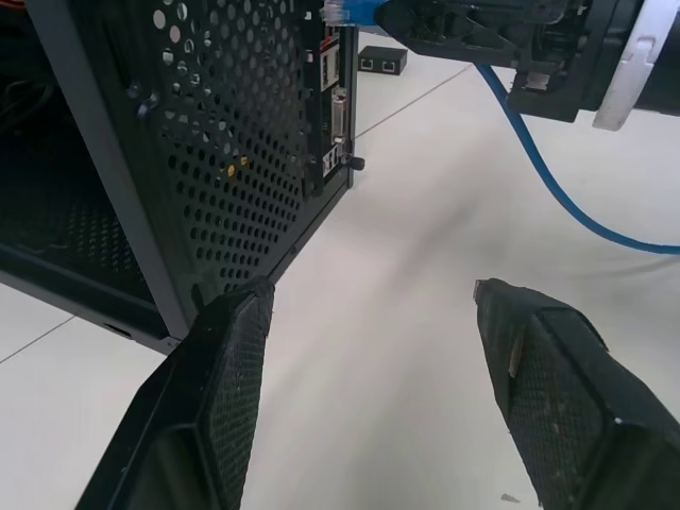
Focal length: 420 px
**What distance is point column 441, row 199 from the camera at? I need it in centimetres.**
30.7

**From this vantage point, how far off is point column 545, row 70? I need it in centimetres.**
14.6

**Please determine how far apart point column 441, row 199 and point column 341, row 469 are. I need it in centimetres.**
20.1

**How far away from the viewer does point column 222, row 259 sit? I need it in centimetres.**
18.6

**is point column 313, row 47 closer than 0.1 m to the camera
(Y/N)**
N

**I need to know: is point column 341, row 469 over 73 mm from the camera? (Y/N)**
Y

